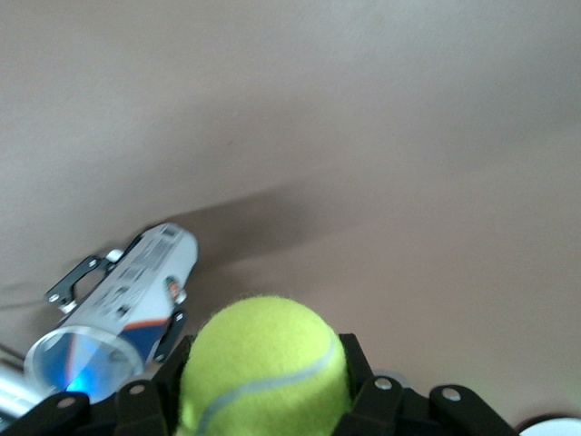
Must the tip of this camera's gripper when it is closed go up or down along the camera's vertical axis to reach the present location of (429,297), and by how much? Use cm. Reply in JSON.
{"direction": "down", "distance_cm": 4.3}

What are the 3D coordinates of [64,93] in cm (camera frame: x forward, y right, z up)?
(36.0, -23.6, 13.1)

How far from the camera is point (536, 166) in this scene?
1.269 ft

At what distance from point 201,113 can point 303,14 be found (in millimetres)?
140

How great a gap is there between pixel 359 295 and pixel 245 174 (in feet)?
0.705

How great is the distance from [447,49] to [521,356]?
1.428 ft

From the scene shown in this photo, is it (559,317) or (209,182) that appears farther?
(559,317)

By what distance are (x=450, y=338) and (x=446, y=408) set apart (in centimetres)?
44.2

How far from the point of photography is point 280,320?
12.6cm

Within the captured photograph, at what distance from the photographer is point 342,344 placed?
14.4cm

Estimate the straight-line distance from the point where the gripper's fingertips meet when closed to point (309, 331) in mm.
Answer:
47

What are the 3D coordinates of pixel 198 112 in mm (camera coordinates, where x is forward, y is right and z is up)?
(367, -99, 112)

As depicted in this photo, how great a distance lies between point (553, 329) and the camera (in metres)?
0.480

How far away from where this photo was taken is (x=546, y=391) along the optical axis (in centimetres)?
52.8

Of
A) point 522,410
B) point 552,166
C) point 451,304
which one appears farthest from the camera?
point 522,410

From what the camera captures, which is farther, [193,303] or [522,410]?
[522,410]

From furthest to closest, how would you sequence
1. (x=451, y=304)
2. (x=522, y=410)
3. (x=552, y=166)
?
1. (x=522, y=410)
2. (x=451, y=304)
3. (x=552, y=166)

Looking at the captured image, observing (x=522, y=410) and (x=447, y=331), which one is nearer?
(x=447, y=331)

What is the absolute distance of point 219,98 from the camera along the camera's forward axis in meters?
0.362

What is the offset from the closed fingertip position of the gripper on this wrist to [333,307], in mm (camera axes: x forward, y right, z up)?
(304, 65, -57)

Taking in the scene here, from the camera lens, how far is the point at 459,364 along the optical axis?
50.7 cm

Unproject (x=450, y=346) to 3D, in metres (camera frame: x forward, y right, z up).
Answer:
(0.494, 0.224, -0.180)

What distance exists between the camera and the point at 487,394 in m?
0.531

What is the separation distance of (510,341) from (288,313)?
0.492 metres

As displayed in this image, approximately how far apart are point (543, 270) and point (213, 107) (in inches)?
17.55

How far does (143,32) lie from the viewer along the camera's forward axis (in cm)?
33.7

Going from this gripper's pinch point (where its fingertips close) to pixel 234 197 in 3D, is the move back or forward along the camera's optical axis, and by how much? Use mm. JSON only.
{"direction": "forward", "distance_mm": 242}
